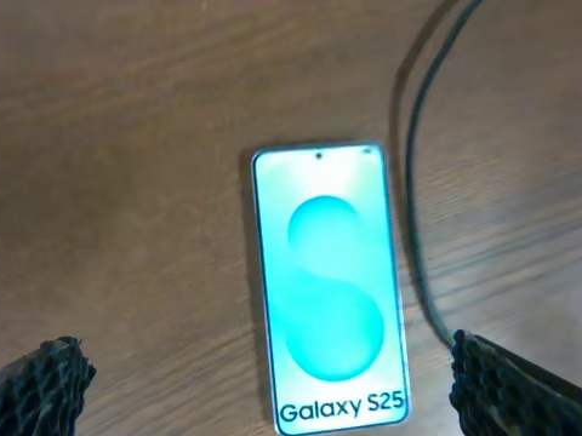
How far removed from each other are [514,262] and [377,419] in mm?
118

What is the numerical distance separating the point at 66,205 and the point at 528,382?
0.674 ft

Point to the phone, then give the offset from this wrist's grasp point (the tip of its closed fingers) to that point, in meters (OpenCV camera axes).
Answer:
[331,291], offset (0.026, 0.004, 0.112)

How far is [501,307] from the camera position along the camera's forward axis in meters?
0.228

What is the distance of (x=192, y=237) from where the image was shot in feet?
0.674

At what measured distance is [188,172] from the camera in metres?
0.207

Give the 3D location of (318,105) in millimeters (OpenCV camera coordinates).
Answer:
(15, -62, 220)

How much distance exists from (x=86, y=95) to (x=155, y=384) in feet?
0.510

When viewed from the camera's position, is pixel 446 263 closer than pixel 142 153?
No

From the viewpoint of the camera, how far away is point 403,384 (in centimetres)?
20.8

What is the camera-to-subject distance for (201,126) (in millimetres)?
210

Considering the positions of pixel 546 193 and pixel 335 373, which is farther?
pixel 546 193

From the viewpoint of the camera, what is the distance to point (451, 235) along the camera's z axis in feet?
0.742

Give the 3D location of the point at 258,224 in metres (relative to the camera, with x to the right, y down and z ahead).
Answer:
(-0.017, 0.003, 0.205)

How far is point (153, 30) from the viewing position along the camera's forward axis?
209 mm

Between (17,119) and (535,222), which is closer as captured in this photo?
(17,119)

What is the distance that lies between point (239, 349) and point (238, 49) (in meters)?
0.163

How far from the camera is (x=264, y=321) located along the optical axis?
208mm
